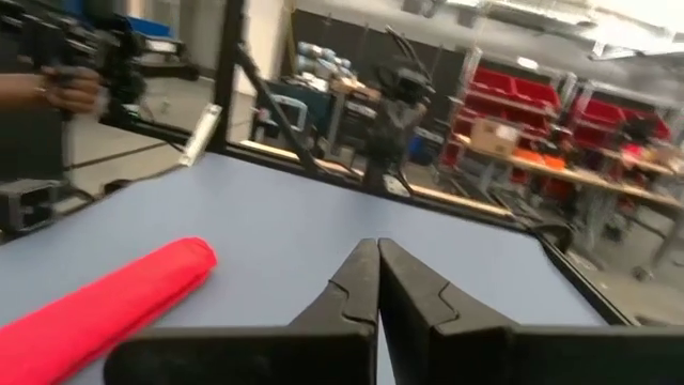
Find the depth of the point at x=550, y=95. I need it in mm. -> In this image, the depth of the point at x=550, y=95 is roughly 4540mm.
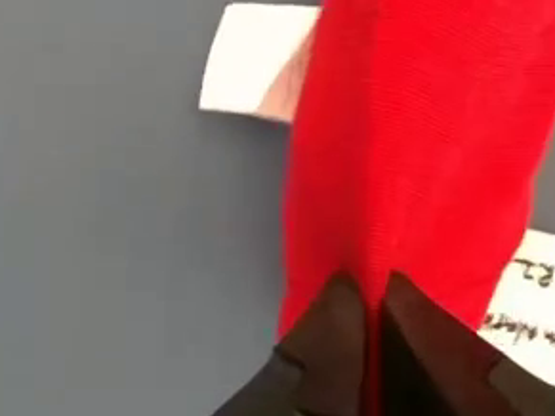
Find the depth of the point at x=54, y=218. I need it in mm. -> In this image, the depth of the point at x=54, y=218 is roughly 152mm.
